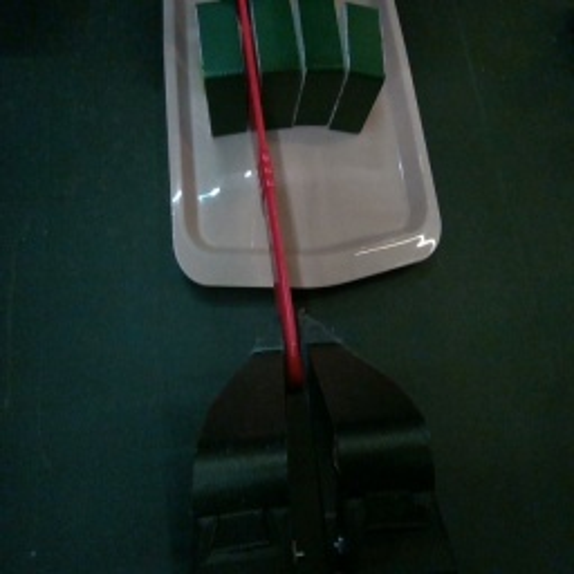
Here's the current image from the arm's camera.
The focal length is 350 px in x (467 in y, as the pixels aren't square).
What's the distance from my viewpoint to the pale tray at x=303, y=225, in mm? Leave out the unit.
199
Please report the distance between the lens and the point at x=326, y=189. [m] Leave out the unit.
0.206
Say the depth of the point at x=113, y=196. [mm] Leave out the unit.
190
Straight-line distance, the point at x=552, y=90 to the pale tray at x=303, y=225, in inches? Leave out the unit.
8.2
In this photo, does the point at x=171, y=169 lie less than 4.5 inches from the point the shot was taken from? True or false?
False
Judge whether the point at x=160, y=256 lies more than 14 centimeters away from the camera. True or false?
True
